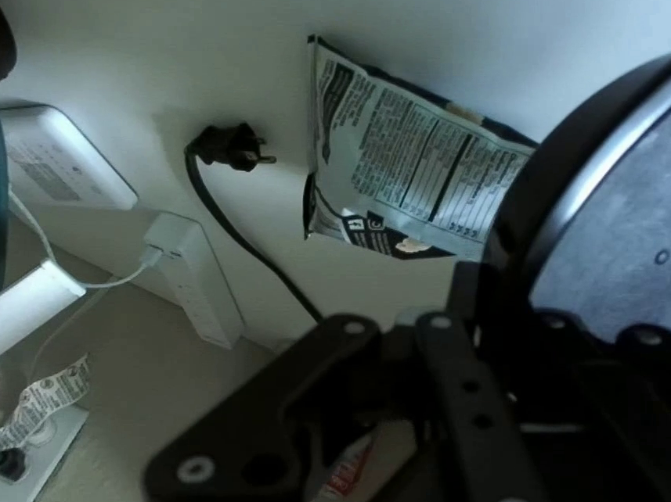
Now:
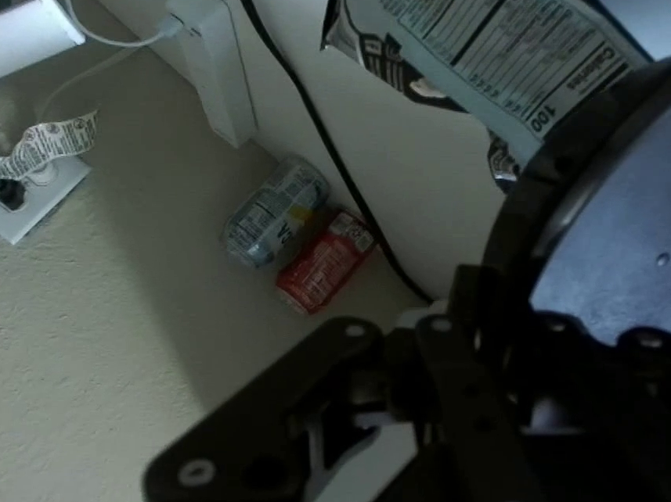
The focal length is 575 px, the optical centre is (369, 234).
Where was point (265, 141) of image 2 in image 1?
[255, 335]
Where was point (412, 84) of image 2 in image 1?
[397, 245]
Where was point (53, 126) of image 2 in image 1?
[47, 381]
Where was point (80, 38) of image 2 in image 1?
[81, 290]
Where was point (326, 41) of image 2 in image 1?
[309, 231]
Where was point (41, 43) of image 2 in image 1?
[46, 305]
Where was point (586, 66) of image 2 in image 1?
hidden
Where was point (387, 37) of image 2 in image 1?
[368, 213]
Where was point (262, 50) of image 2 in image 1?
[239, 253]
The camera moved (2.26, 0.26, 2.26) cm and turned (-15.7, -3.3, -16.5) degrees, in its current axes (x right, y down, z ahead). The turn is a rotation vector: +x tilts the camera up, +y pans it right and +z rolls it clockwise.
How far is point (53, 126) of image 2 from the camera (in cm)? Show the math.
Match in image 1: (47, 381)
Lens distortion: small
Corrected for the turn = (47, 381) rotated by (15.7, 3.3, 16.5) degrees = (87, 132)
Parallax in x = 87 − 53 = 34 px
Pixels from centre = 87 − 369 = -282 px
Depth = (focal length × move right − pixels from centre × move ahead) ÷ parallax = (575 × 2.26 − (-282) × 2.26) ÷ 34 = (1299.5 − (-637.32)) ÷ 34 = 1936.82 ÷ 34 = 57.0 cm
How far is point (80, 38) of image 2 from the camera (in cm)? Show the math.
Match in image 1: (81, 290)
Lens distortion: small
Corrected for the turn = (81, 290) rotated by (15.7, 3.3, 16.5) degrees = (132, 53)
Parallax in x = 132 − 80 = 52 px
Pixels from centre = 132 − 369 = -237 px
Depth = (focal length × move right − pixels from centre × move ahead) ÷ parallax = (575 × 2.26 − (-237) × 2.26) ÷ 52 = (1299.5 − (-535.62)) ÷ 52 = 1835.12 ÷ 52 = 35.3 cm
